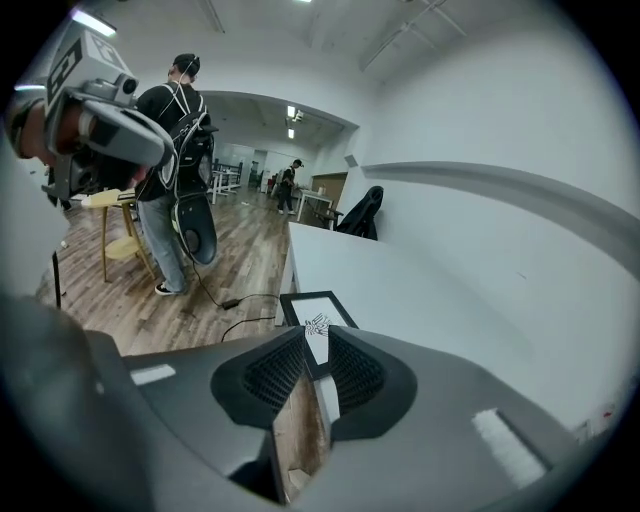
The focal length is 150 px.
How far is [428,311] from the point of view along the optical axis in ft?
1.245

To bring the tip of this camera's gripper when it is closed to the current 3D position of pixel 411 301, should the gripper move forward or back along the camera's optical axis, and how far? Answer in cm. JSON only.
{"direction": "forward", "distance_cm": 30.4}

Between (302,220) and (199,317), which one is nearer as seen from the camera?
(199,317)

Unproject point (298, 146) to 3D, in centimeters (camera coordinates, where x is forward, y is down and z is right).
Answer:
(523.1, -426.8, -84.9)

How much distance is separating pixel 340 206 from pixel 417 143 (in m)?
1.820

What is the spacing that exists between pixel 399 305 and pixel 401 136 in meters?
1.910

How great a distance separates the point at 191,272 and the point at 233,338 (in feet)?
2.703

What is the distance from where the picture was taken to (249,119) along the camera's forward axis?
4356mm

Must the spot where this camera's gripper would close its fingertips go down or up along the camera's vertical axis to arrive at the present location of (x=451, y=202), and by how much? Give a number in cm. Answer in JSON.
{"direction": "up", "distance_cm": 45.9}

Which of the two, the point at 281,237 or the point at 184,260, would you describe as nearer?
the point at 184,260

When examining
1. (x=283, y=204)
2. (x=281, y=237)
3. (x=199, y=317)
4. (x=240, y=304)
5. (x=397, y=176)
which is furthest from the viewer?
(x=283, y=204)

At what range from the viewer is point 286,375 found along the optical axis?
79 mm

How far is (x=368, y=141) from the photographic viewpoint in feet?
6.842

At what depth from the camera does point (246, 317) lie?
40.42 inches

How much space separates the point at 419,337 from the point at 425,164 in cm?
149.6

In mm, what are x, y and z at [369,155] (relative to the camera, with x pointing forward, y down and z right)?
(2027, -1518, 765)

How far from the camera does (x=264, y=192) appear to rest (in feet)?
18.658

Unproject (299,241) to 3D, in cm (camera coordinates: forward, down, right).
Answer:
(58.4, -4.8, -8.0)

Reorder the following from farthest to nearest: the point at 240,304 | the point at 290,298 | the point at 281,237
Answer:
the point at 281,237 → the point at 240,304 → the point at 290,298

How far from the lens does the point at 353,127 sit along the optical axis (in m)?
2.167

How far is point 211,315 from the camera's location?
0.915 m

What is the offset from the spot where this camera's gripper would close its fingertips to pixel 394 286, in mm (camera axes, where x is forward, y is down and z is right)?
(363, 56, 257)

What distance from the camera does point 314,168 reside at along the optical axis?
577.3 cm

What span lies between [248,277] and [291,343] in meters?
1.531

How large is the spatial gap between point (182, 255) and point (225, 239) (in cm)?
96.3

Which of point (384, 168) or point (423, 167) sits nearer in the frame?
point (423, 167)

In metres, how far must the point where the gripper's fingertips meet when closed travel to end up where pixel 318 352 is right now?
0.114
